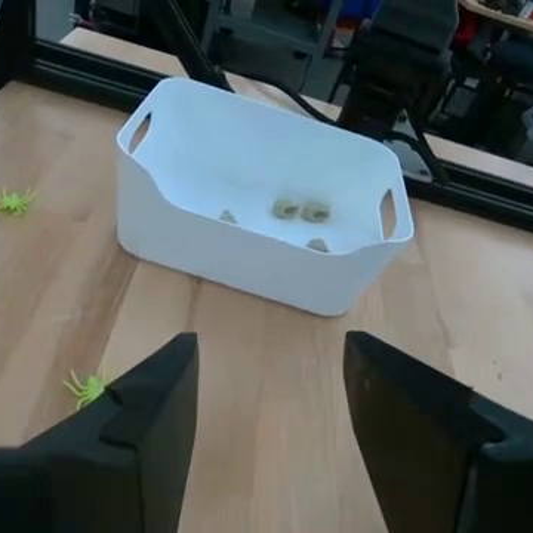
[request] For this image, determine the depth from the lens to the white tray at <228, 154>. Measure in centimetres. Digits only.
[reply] 40.9
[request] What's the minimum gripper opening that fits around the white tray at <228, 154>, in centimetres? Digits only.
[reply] 17.8
